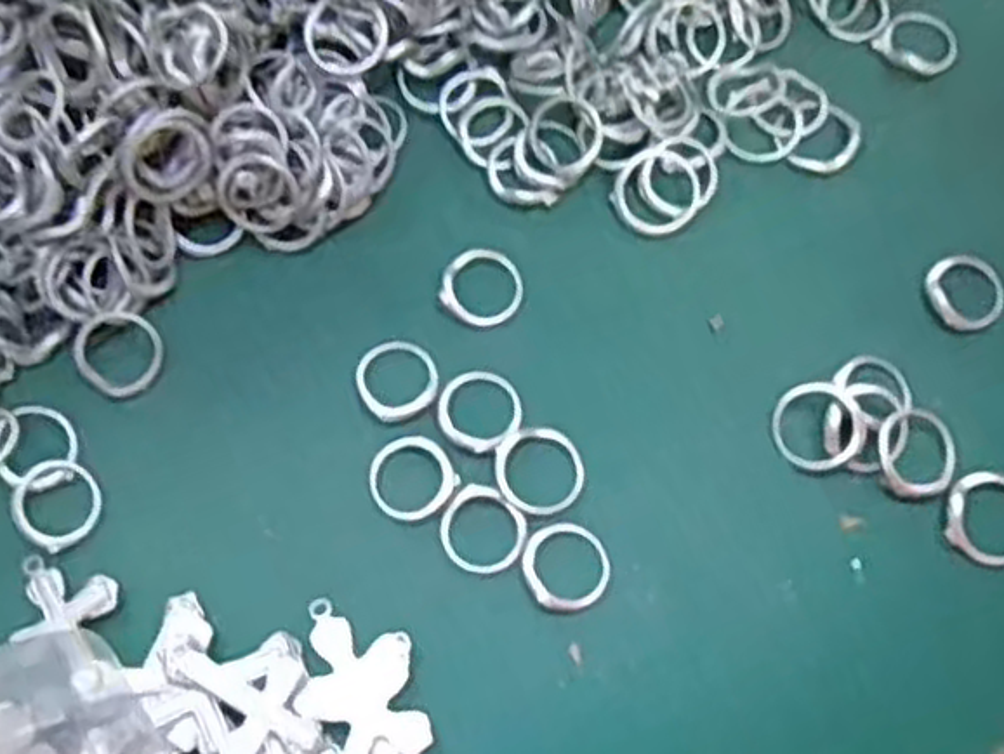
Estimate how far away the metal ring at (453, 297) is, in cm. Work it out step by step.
Opposite edges: (438, 288), (524, 288)
Actual span ≈ 2.3 cm
Apparent span = 524 − 438 = 86 px
Focal length ≈ 1170 px
Distance from the camera = focal length × actual span / apparent span = 1170 × 2.3 / 86 = 31.3 cm
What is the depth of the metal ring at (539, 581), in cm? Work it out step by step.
Opposite edges: (520, 567), (611, 567)
Actual span ≈ 2.2 cm
Apparent span = 611 − 520 = 91 px
Distance from the camera = focal length × actual span / apparent span = 1170 × 2.2 / 91 = 28.3 cm
